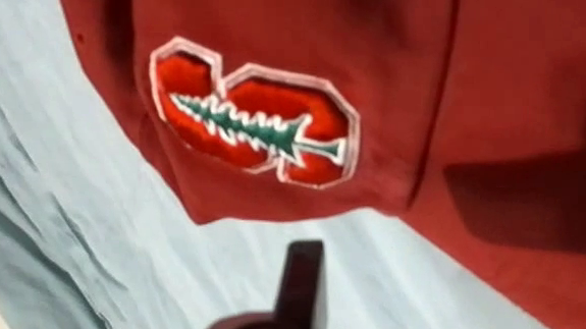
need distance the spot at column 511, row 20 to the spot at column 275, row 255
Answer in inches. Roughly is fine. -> Roughly 11 inches.
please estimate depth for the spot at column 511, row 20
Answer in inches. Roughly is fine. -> Depth: 6 inches.
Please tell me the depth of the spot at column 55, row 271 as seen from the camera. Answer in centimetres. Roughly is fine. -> It's 125 centimetres away.
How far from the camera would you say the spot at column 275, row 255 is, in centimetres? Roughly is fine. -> That's 42 centimetres.
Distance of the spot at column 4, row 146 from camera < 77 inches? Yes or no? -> yes
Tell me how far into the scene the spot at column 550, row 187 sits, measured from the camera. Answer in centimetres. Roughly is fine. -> It's roughly 16 centimetres from the lens.
